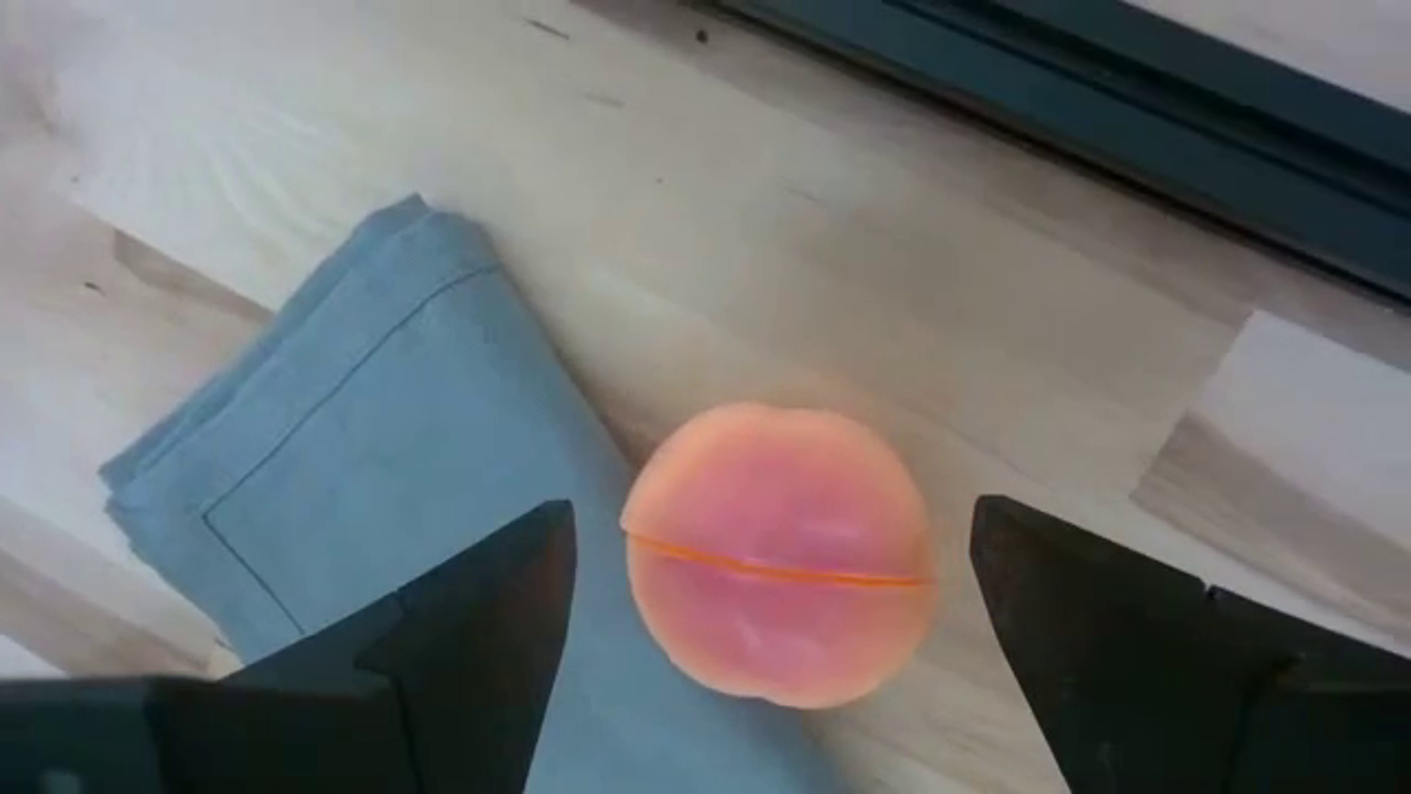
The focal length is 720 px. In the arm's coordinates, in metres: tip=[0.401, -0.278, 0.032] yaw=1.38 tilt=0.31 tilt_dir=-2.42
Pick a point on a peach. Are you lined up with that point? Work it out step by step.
Peach: at (777, 581)
Spot straight below the gripper: (781, 513)
Gap right in the picture ≈ 0.001 m
Gap up in the picture ≈ -0.009 m
Picture right, in the arm's axes = (cos(yaw), sin(yaw)) = (cos(1.38), sin(1.38)) = (0.190, 0.982)
Picture up, in the arm's axes = (-sin(yaw), cos(yaw)) = (-0.982, 0.190)
Move = gap right × picture right + gap up × picture up = 0.001 × (0.190, 0.982) + (-0.009) × (-0.982, 0.190) = (0.009, -0.001) m
Goal = tip + move = (0.401, -0.278) + (0.009, -0.001) = (0.410, -0.279) m
Length of the move = √(0.009² + (-0.001)²) = 0.009 m
Lined up (within 0.02 m)? 0.009 < 0.02, so yes
